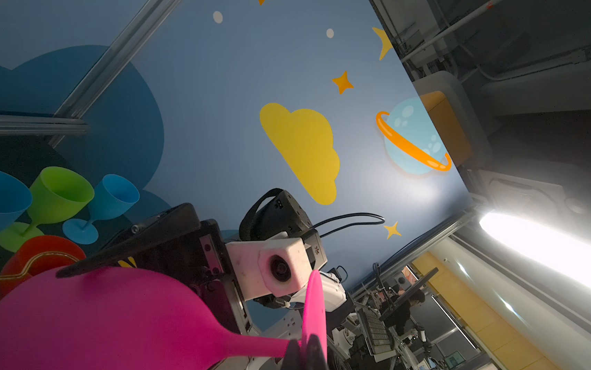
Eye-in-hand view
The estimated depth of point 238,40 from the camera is 27.7 inches.
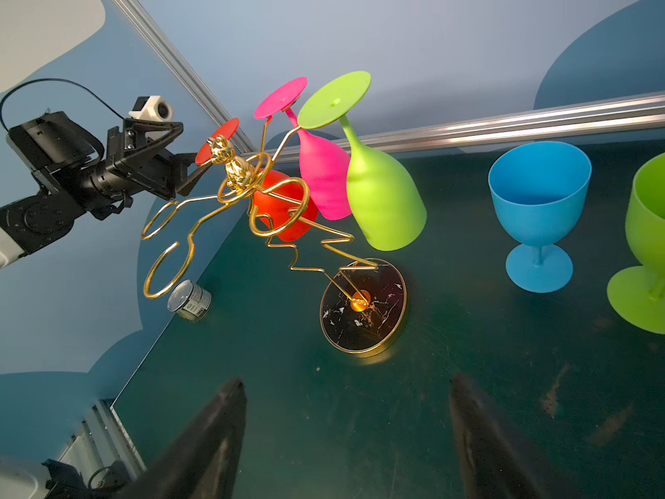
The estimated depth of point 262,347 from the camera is 21.7 inches.
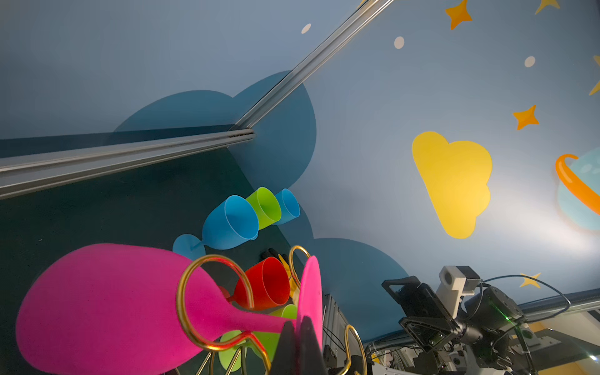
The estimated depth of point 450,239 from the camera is 28.0 inches.
